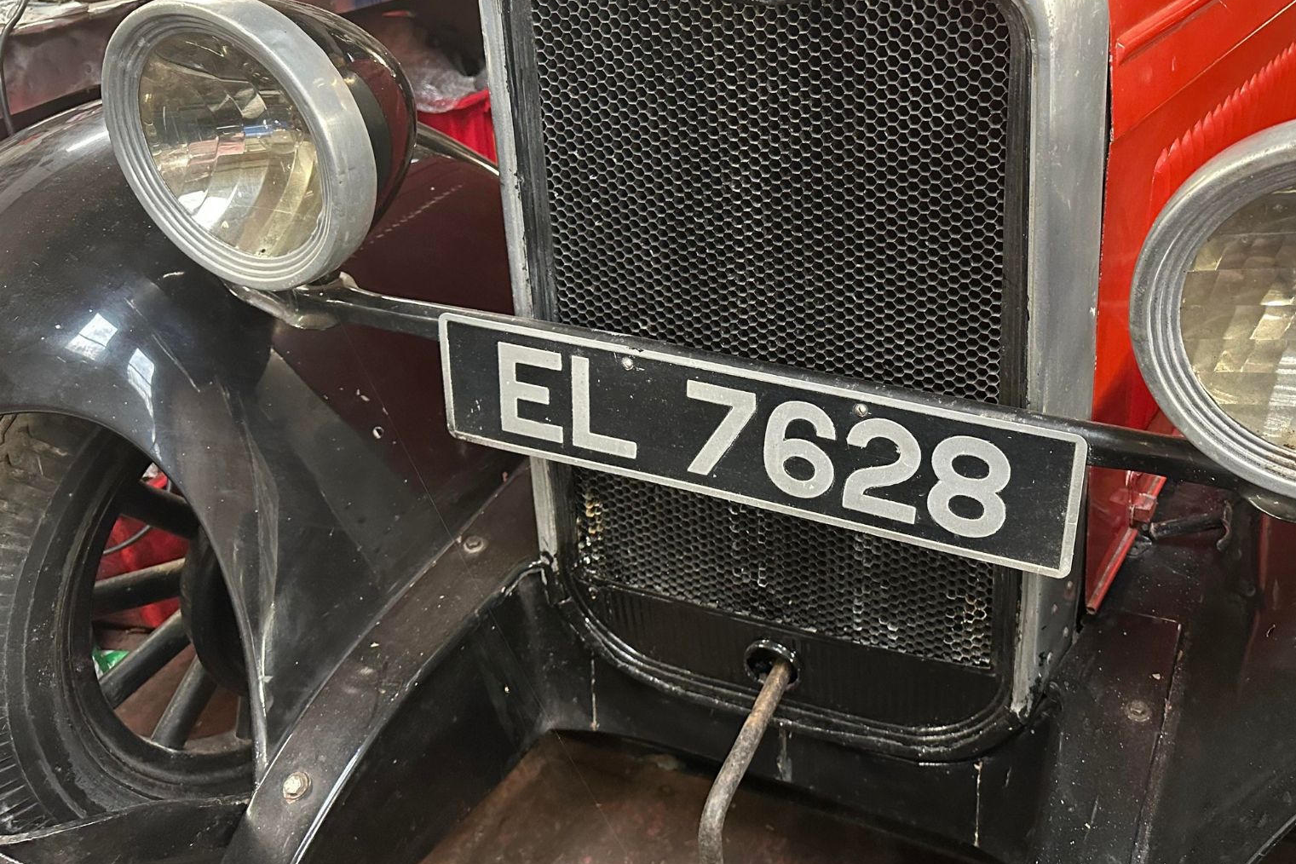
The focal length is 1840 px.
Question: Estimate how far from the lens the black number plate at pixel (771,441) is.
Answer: It's roughly 137.0cm from the lens.

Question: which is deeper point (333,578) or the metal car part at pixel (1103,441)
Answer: It would be point (333,578).

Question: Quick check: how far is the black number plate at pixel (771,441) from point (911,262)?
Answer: Looks like 17.0cm.

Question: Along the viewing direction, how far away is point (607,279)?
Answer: 147.7cm from the camera.

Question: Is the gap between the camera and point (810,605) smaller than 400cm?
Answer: Yes

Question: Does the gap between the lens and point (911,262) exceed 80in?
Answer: No

